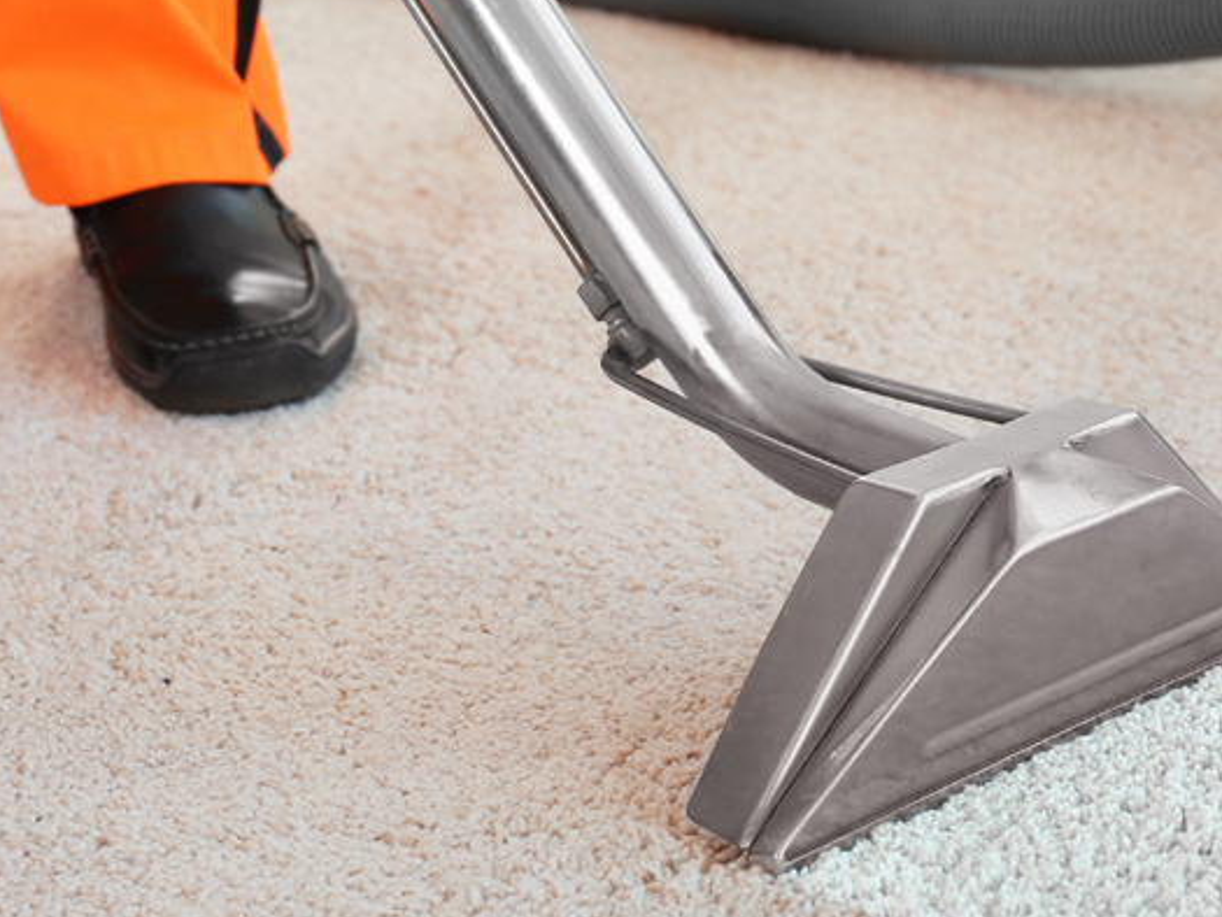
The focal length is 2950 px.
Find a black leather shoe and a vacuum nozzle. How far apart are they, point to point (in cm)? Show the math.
Black leather shoe: at (215, 296), depth ≈ 149.3 cm
Vacuum nozzle: at (985, 622), depth ≈ 122.2 cm
Offset across the image ≈ 39.9 cm
Depth offset = 149.3 − 122.2 = 27.1 cm
Distance = √(offset across the image² + depth offset²) = √(39.9² + 27.1²) = 48.2 cm
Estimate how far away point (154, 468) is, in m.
1.470
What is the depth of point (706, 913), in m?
1.216
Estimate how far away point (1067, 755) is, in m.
1.265
